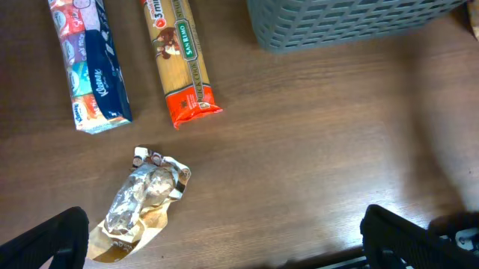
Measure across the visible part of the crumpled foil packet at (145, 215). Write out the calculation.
Actual size ≈ 9.1 cm
Endpoints: (114, 199), (166, 226)
Size in the image = √((166 − 114)² + (226 − 199)²) = 59 px
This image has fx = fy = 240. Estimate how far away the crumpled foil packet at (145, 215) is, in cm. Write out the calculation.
Distance from the camera = focal length × actual size / size in the image = 240 × 9.1 / 59 = 37.0 cm
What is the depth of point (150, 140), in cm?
43.2
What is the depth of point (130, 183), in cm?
37.8
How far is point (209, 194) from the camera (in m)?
0.425
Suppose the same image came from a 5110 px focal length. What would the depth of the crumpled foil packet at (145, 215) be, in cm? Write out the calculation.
Distance from the camera = focal length × actual size / size in the image = 5110 × 9.1 / 59 = 788.2 cm
